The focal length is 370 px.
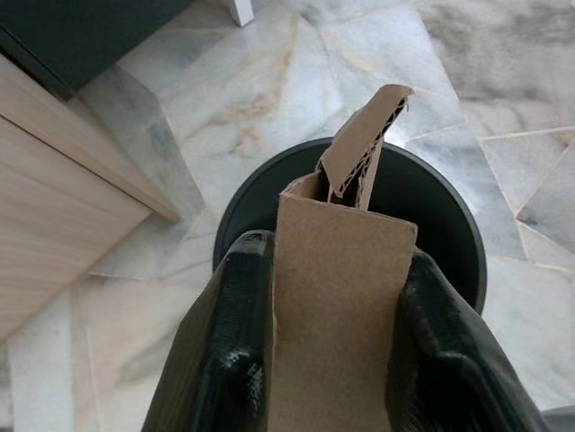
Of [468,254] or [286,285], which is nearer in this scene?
[286,285]

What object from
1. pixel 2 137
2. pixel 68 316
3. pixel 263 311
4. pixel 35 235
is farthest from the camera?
pixel 68 316

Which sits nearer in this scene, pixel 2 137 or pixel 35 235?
pixel 2 137

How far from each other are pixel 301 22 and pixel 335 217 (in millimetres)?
854

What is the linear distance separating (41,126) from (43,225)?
0.159m

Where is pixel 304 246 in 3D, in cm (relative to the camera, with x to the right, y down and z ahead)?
(0.3, 0.7, 7.5)

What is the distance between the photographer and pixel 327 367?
8.0 cm

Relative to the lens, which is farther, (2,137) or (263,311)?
(2,137)

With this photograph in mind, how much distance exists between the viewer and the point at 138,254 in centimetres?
70.8

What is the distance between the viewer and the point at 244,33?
81.7 centimetres

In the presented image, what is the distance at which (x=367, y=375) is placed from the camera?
0.079 m

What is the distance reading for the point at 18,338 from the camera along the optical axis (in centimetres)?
68.9

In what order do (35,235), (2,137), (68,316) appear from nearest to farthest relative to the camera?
(2,137), (35,235), (68,316)

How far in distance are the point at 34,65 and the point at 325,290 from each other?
0.548 m

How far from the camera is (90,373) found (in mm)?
664

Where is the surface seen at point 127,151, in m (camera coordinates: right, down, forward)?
(-0.340, -0.131, 0.760)

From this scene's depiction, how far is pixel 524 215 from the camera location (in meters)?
0.669

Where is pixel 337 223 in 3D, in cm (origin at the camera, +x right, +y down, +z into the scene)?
(1.0, 0.2, 7.3)

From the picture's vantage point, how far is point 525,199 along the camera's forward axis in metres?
0.677

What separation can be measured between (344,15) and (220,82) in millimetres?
314

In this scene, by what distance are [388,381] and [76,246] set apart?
1.894ft

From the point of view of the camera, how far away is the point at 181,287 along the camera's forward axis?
0.687m
